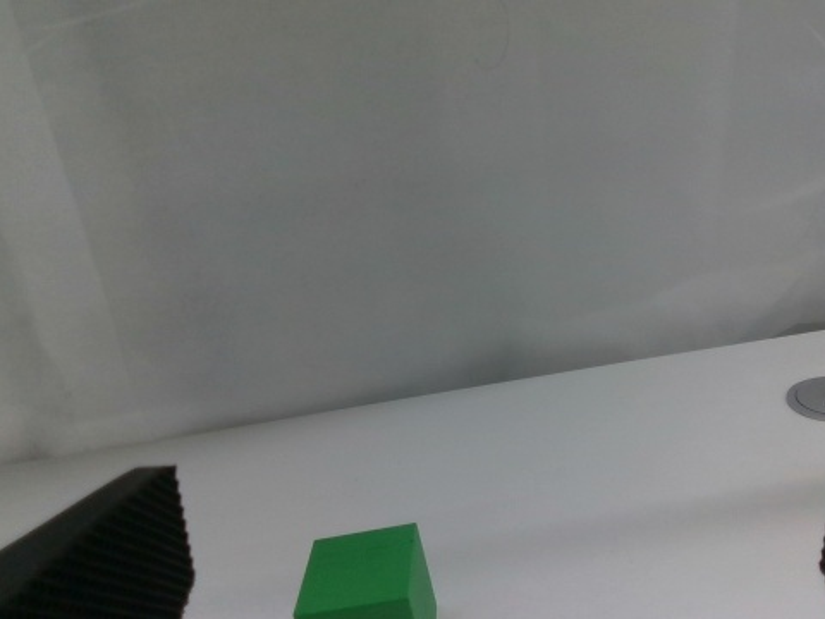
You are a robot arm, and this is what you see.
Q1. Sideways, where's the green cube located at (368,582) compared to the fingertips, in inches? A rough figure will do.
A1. left by 2 in

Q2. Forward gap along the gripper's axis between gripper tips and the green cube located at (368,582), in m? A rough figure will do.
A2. 0.17 m

